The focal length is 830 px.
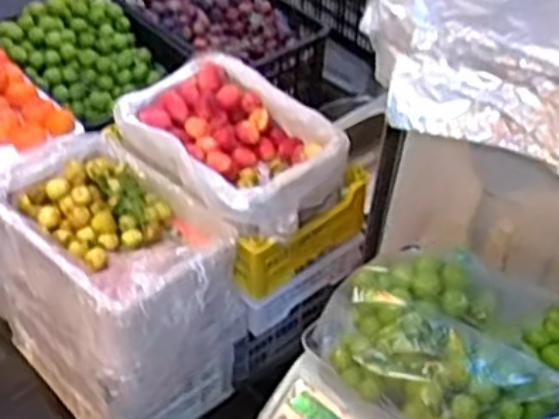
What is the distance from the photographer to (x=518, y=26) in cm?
77.8

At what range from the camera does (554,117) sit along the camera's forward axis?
2.700ft

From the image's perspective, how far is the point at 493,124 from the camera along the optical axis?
0.883 m

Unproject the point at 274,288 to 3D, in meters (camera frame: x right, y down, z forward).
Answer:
(-0.009, 0.142, 1.485)

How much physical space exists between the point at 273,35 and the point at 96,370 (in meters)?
0.978

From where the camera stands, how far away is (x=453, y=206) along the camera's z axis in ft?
3.506

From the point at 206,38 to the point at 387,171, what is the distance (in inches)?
36.75

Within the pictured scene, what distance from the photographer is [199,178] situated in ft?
4.568

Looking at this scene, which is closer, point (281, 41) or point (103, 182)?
point (103, 182)

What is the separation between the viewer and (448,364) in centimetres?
84.4

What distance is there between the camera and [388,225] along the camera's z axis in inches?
46.29

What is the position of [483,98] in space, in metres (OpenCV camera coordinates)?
(0.212, -0.116, 0.860)

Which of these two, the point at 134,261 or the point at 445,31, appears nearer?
the point at 445,31

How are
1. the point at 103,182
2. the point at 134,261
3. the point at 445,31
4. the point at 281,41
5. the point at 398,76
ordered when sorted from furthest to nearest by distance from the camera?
the point at 281,41 → the point at 103,182 → the point at 134,261 → the point at 398,76 → the point at 445,31

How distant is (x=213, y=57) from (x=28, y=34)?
18.41 inches

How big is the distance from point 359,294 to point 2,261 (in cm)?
80.9

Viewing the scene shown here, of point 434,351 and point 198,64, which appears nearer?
point 434,351

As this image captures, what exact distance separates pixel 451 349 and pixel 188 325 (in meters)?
0.577

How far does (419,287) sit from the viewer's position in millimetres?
907

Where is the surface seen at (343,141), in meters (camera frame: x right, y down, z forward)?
(0.117, -0.123, 1.509)

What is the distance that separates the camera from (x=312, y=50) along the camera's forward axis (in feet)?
6.394

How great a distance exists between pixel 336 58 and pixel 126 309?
1.300m

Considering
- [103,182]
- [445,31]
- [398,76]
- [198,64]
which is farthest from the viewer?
[198,64]
